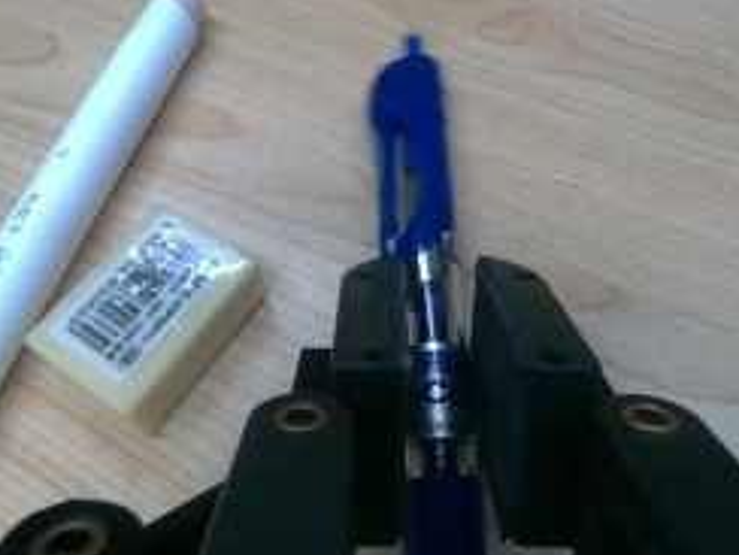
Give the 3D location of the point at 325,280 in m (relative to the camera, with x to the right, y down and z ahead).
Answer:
(-0.008, 0.001, 0.121)

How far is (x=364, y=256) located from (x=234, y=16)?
0.080 m

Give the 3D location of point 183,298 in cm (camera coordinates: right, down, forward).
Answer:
(-2.9, 0.3, 10.4)

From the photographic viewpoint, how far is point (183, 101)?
14.3 cm

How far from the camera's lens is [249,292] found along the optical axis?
11.2cm

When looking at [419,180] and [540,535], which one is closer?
[540,535]

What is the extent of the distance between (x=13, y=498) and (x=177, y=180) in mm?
64

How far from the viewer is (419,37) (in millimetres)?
153

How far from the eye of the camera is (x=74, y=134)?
0.123 meters

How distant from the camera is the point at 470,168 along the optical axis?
0.437ft

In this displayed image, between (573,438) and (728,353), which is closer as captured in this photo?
(573,438)

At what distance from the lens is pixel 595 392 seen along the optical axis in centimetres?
7.3

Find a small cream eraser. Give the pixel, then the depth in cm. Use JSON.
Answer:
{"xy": [143, 316], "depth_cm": 10.2}

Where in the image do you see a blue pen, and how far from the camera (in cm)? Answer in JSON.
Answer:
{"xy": [416, 183], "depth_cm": 10.8}

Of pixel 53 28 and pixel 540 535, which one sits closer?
pixel 540 535

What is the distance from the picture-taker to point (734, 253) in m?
0.124

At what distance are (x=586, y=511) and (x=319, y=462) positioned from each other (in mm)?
32

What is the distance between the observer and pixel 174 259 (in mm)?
108

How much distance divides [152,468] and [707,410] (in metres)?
0.091
